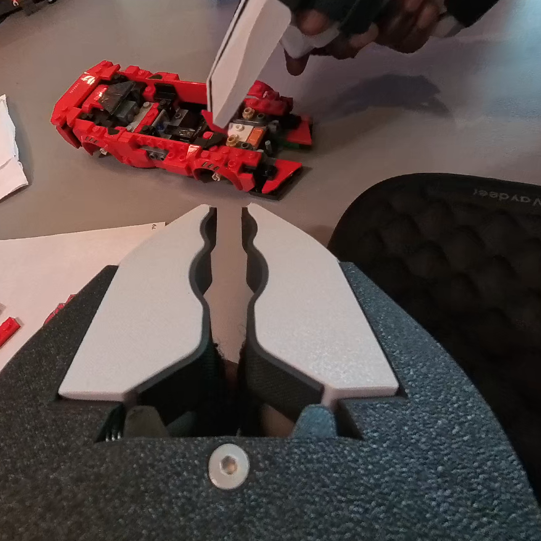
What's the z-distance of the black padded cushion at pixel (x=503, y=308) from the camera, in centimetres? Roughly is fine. 14 cm
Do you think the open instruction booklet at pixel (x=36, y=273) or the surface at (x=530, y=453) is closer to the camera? The surface at (x=530, y=453)
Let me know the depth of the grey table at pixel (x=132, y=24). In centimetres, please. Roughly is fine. 29 cm
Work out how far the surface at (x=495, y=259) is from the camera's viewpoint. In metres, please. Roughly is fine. 0.14 m
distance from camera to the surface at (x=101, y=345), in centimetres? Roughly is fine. 7 cm
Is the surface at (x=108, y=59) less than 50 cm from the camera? Yep
